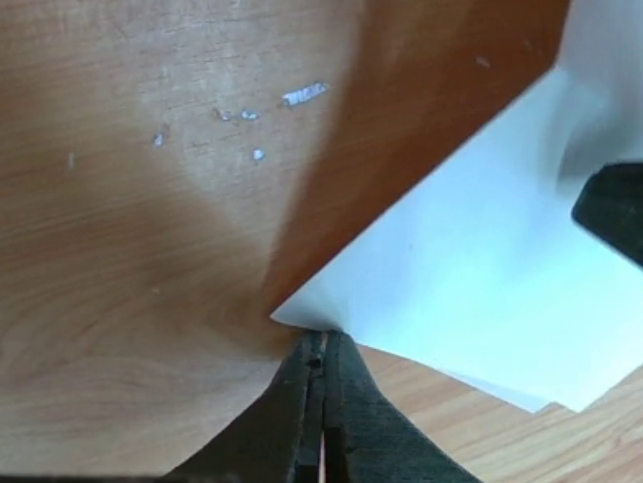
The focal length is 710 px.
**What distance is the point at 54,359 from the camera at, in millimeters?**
127 mm

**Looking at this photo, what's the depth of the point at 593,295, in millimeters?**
175 mm

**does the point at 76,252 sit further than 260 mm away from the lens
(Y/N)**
N

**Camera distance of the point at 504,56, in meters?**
0.142 m

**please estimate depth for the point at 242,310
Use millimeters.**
140 mm

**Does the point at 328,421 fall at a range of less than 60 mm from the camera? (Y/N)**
N

